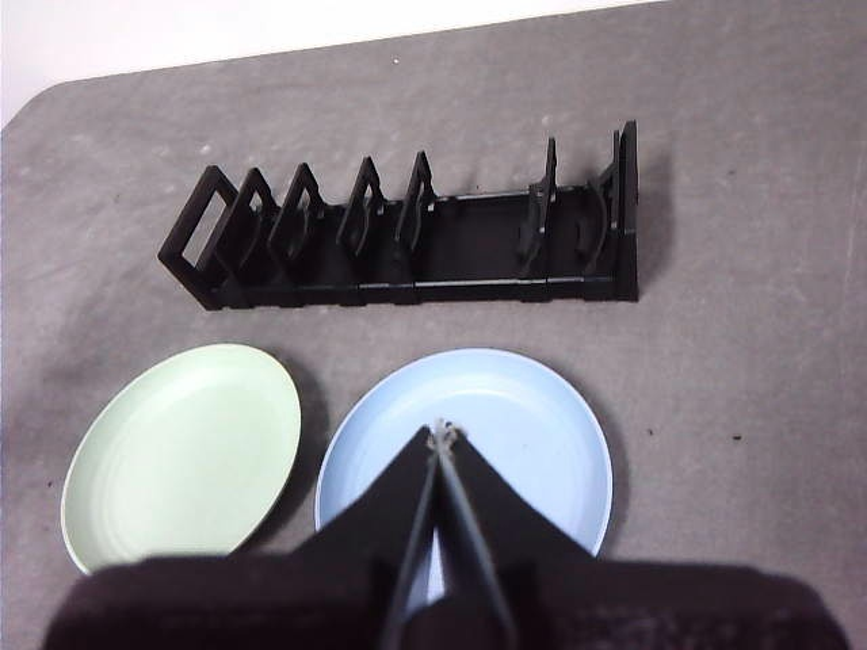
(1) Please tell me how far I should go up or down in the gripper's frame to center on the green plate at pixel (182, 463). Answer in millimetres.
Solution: 215 mm down
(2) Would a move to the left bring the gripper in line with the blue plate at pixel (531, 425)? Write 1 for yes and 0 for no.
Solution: 0
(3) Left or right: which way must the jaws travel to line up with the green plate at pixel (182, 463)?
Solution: left
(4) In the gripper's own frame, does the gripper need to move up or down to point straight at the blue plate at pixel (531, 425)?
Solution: down
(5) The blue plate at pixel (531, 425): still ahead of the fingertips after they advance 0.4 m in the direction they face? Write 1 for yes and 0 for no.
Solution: 0
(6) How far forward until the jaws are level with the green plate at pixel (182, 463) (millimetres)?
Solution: 309 mm
